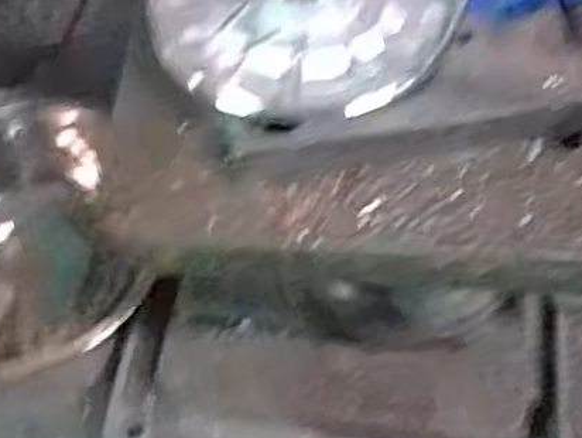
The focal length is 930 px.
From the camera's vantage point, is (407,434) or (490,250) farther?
(407,434)

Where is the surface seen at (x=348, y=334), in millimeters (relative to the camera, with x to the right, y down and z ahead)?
(37, 75, 609)

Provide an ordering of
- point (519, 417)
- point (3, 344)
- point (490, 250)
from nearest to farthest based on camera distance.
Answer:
point (490, 250), point (519, 417), point (3, 344)

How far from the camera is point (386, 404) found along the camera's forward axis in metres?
0.607

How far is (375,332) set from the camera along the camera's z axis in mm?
606

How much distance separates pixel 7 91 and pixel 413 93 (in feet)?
1.744

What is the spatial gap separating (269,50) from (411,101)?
0.214 ft

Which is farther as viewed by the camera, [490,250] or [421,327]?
[421,327]

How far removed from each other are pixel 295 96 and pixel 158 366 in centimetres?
29.7

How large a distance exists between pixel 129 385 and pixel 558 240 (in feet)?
1.150

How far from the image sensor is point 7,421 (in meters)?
0.648

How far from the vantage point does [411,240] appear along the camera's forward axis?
38.3 cm

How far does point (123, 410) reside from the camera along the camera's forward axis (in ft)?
2.052

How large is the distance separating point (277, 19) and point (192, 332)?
293mm

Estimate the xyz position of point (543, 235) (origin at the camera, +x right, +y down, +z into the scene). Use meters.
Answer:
(0.104, 0.007, 0.382)

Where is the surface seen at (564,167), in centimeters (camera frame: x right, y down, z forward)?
(11.7, -2.2, 39.4)

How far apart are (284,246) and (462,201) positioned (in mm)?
77

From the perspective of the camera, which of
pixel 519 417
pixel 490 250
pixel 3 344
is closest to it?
pixel 490 250

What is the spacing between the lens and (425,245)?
382 millimetres

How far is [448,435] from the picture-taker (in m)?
0.602

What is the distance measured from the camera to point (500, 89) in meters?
0.401

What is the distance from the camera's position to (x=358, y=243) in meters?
0.384
